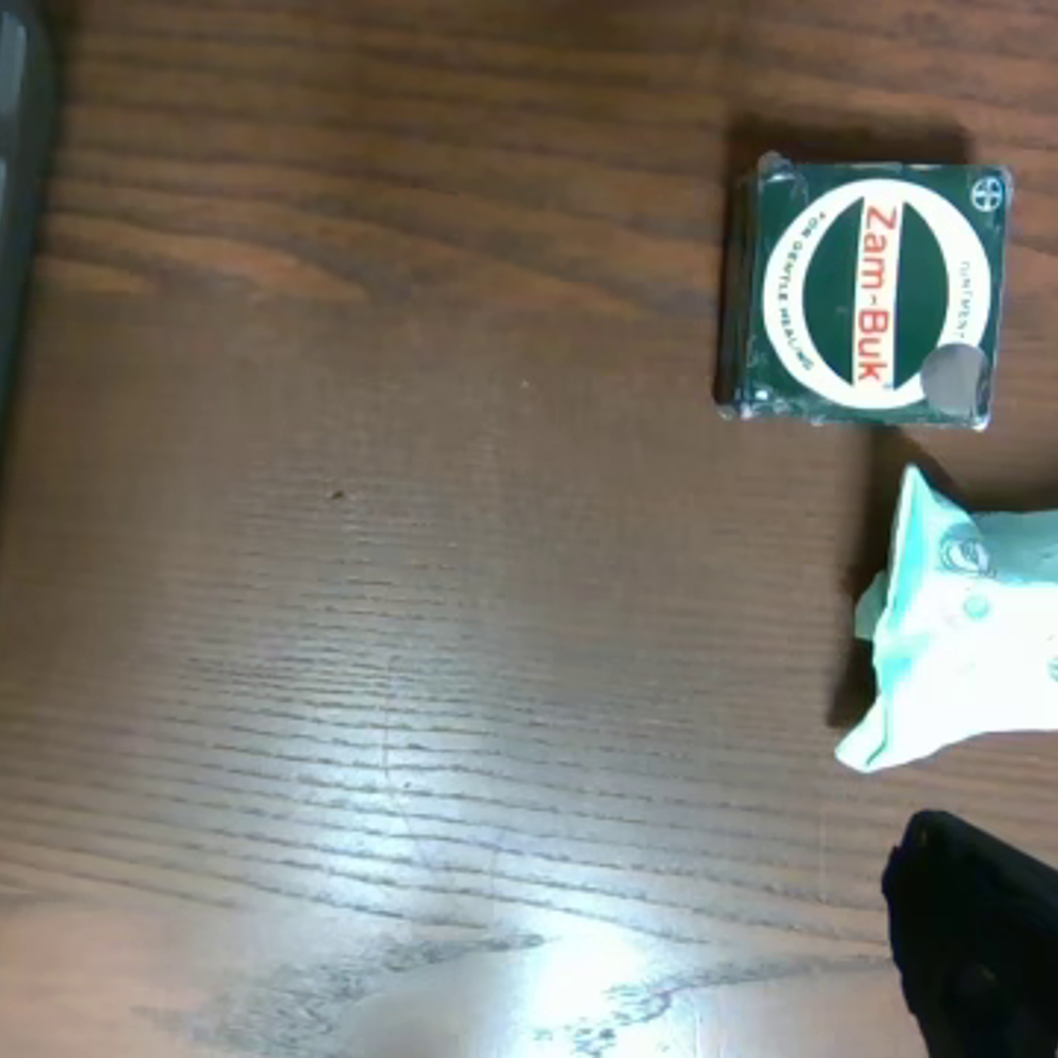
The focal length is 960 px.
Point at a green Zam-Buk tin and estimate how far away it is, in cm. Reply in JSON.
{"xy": [865, 254], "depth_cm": 23.3}
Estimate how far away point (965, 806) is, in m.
0.268
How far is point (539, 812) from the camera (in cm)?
27.6
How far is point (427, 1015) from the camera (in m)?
0.284
